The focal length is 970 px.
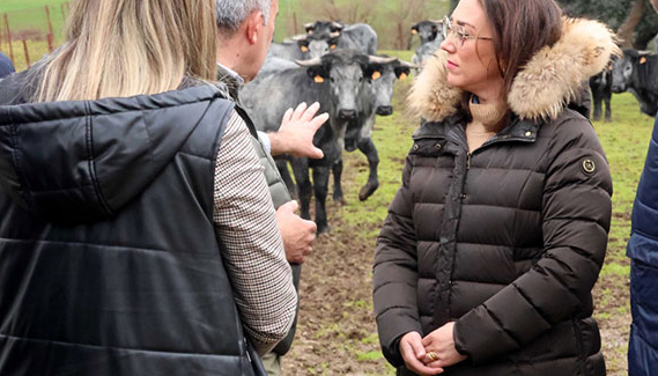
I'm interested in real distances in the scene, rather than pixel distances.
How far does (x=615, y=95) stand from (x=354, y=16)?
10615 millimetres

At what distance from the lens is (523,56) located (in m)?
2.97

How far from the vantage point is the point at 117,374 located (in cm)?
211

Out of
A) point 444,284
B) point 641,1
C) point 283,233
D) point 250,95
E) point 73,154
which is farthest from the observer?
point 641,1

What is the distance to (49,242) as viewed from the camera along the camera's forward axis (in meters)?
2.11

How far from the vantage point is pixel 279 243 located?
2216 mm

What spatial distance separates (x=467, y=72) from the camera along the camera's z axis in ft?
9.90

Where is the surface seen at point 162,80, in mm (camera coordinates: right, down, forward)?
(-361, -234, 2125)

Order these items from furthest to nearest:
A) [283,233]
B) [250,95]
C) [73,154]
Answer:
[250,95] > [283,233] > [73,154]

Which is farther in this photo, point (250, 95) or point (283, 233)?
point (250, 95)

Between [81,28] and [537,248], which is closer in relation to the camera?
[81,28]

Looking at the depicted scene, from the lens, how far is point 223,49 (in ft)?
9.11

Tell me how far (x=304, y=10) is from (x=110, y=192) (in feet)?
108

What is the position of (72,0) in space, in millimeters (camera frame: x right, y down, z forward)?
(-596, -436, 2285)

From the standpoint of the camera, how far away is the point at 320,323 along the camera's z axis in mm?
7157

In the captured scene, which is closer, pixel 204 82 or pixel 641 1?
pixel 204 82

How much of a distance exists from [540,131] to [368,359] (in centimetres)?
367

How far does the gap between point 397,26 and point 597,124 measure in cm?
1646

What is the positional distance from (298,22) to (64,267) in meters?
33.1

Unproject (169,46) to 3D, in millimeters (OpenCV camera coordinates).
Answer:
(-352, -312, 2161)

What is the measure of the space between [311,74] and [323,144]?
2.94 feet

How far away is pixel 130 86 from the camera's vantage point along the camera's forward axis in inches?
82.7

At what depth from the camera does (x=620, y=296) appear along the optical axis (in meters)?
7.41
